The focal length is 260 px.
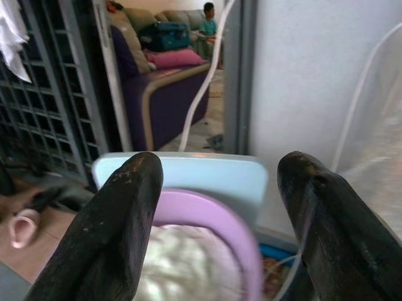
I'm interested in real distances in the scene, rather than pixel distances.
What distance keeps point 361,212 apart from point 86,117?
4.320ft

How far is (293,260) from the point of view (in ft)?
3.029

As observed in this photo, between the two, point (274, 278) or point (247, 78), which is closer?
point (247, 78)

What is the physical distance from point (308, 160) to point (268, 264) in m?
0.962

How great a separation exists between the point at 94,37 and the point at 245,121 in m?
0.760

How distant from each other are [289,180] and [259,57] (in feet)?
2.325

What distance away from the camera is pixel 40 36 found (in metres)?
1.027

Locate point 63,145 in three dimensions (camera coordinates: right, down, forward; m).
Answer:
(-0.748, -0.028, 1.366)

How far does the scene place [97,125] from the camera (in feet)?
3.800

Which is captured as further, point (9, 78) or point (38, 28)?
point (9, 78)

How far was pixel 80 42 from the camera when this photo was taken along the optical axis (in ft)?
3.299

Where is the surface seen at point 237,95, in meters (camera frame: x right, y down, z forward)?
(0.104, -0.164, 0.774)

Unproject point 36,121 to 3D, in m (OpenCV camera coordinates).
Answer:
(-0.890, -0.156, 1.359)

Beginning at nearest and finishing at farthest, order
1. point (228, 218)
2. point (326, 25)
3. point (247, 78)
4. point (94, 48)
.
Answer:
point (228, 218) → point (326, 25) → point (247, 78) → point (94, 48)

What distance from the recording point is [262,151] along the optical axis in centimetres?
86.5

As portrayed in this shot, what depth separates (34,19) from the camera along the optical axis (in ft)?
3.236

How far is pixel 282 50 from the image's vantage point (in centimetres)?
69.4

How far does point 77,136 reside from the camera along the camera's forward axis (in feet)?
4.162

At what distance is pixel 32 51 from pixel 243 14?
96.9 cm

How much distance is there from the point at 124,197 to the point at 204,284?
34.6cm

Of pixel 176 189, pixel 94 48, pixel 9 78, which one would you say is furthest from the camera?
pixel 9 78

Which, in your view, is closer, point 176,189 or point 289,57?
point 176,189

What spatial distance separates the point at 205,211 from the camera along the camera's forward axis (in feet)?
1.524
